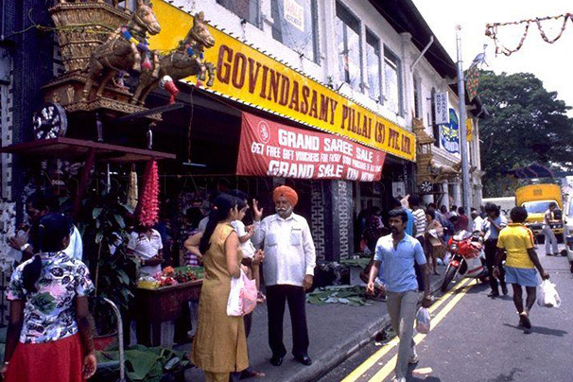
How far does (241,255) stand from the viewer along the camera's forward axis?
391cm

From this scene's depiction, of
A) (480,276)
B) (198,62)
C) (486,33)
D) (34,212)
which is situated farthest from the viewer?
(486,33)

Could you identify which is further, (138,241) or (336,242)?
(336,242)

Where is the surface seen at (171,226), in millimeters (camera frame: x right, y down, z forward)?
(-2456, 758, 9851)

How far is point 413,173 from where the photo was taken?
60.6 feet

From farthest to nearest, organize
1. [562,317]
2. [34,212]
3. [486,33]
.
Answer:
[486,33] → [562,317] → [34,212]

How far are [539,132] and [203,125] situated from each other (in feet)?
139

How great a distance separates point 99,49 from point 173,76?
1050 mm

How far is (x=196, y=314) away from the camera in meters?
6.67

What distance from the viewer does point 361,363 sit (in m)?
5.25

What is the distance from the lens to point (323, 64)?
456 inches

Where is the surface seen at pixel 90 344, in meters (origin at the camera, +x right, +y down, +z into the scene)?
(-1.28, 1.00, 3.01)

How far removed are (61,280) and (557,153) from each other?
164 feet

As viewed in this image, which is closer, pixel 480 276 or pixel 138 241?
pixel 138 241

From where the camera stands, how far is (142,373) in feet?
12.8

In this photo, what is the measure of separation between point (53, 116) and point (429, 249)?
8.55 m

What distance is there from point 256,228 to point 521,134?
43971mm

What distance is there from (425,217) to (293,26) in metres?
5.24

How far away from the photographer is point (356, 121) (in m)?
12.3

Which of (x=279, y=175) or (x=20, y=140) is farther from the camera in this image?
(x=279, y=175)

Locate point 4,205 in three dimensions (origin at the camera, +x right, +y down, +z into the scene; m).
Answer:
(-3.02, 0.16, 4.91)

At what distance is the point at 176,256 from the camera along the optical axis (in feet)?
32.5

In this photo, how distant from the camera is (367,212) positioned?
53.0 feet
